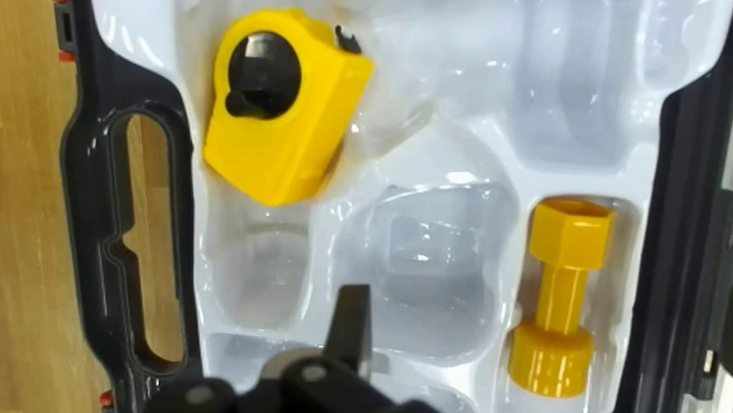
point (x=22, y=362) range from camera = 46.9 centimeters
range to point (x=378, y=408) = 9.9 centimeters
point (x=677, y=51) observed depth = 19.1 centimeters
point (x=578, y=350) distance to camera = 21.1 centimeters
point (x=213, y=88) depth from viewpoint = 23.9 centimeters
